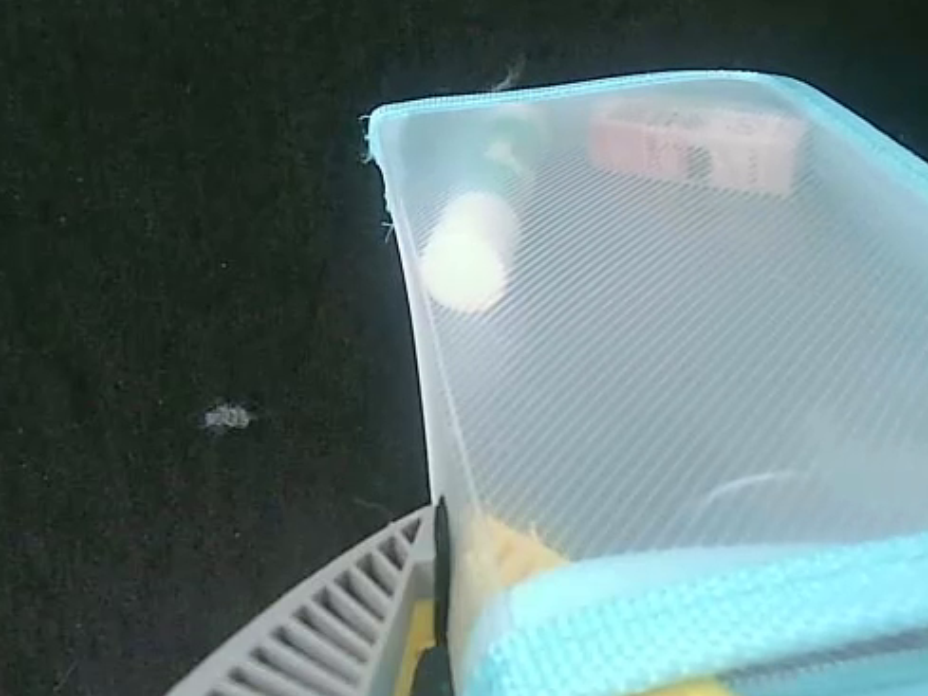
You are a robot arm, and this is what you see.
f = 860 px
How far from the camera would you say the pink eraser is? Tell me briefly.
=> 259 mm.
Can the hand, opened 10 mm, get around the pink eraser?
=> no
The pink eraser: how long? Tell me briefly.
=> Probably 60 mm.
